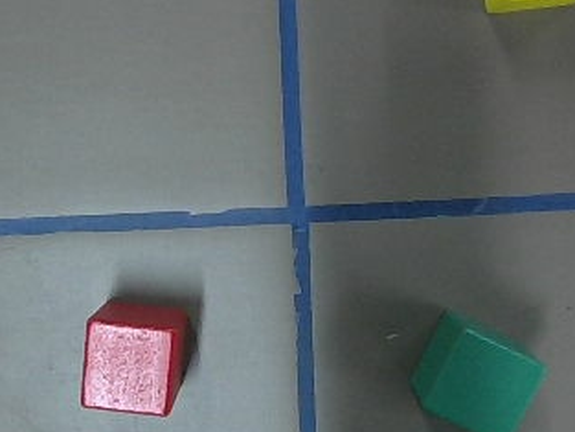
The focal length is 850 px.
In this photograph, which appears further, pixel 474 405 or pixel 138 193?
pixel 138 193

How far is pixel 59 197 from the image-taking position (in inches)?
19.37

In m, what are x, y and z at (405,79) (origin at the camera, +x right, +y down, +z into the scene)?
(0.066, -0.077, 0.489)

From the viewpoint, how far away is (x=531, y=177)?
1.627ft

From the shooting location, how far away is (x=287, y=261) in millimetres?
499

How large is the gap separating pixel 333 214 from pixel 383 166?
3.9 centimetres

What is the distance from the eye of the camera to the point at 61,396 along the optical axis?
505 mm

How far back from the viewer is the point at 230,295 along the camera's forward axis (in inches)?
19.69

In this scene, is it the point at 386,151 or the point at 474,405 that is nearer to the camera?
the point at 474,405

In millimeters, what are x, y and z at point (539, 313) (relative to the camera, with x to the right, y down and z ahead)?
(146, 57, 504)

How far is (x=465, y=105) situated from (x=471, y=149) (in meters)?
0.03

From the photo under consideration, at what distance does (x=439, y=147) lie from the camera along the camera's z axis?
493 millimetres

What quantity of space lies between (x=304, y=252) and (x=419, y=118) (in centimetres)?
10.1

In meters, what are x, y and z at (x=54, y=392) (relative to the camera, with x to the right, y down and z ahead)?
(-0.141, 0.106, 0.504)

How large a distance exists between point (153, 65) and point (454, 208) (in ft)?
0.63

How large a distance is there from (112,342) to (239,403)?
9.7 cm

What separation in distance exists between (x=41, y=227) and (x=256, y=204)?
12.7cm

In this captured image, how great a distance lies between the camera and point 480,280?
0.50m

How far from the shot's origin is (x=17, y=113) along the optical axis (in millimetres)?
486

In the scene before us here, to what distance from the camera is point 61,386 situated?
1.654 ft
